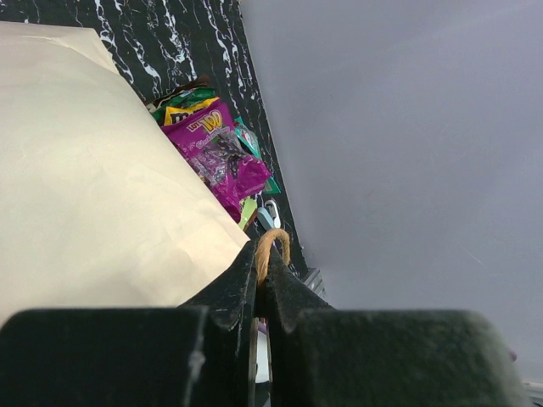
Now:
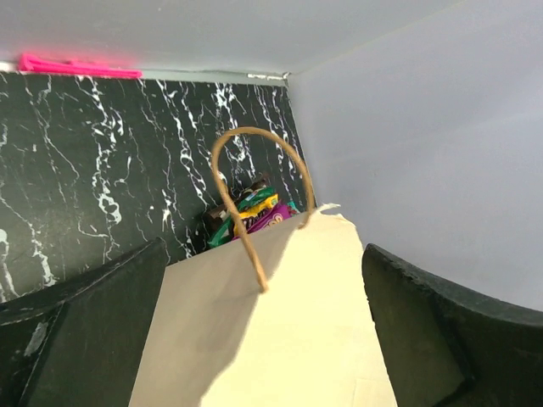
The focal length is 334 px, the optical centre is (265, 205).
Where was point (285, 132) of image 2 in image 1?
[234, 46]
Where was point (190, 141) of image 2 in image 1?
[113, 23]
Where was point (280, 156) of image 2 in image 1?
[228, 69]
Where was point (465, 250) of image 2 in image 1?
[419, 172]
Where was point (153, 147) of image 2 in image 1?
[62, 16]
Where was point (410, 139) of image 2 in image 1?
[367, 53]
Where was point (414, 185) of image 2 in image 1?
[370, 104]
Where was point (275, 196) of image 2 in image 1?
[216, 98]
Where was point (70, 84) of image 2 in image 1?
out of view
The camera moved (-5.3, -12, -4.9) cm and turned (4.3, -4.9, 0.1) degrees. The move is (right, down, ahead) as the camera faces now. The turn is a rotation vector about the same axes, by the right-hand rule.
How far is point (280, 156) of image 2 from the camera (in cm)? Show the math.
Match in image 1: (228, 69)
Lens distortion: small
Corrected for the turn = (228, 69) rotated by (-4.3, 4.9, -0.1) degrees = (257, 98)
Parallax in y = 98 − 156 = -58 px
Pixels from centre = 98 − 205 = -107 px
Depth = (focal length × move down − pixels from centre × move ahead) / parallax = (334 × (-12) − (-107) × (-4.9)) / (-58) = (-4008 − 524.3) / (-58) = -4532.3 / (-58) = 78.1 cm
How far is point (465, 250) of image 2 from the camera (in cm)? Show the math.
Match in image 1: (419, 172)
Lens distortion: small
Corrected for the turn = (419, 172) rotated by (-4.3, 4.9, -0.1) degrees = (454, 196)
Parallax in y = 196 − 250 = -54 px
Pixels from centre = 196 − 205 = -9 px
Depth = (focal length × move down − pixels from centre × move ahead) / parallax = (334 × (-12) − (-9) × (-4.9)) / (-54) = (-4008 − 44.1) / (-54) = -4052.1 / (-54) = 75.0 cm
